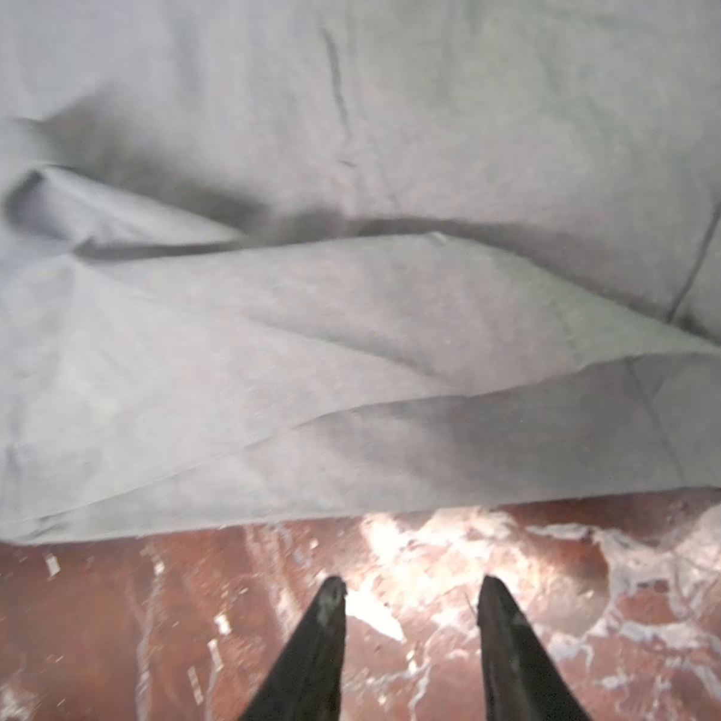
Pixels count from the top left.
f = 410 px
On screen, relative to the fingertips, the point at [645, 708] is lower.
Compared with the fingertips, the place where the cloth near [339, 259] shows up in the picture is higher.
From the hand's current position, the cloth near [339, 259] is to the left.
